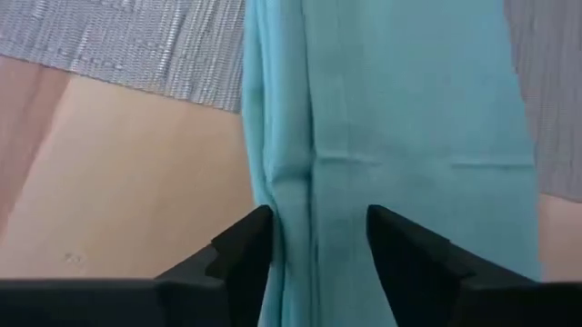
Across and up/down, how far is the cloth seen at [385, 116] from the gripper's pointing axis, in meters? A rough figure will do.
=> Right: 0.03m; up: 0.03m.
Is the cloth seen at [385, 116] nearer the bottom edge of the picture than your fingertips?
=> No.
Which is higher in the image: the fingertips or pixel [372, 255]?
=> The fingertips.
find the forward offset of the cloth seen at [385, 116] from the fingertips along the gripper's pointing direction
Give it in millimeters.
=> 46mm.
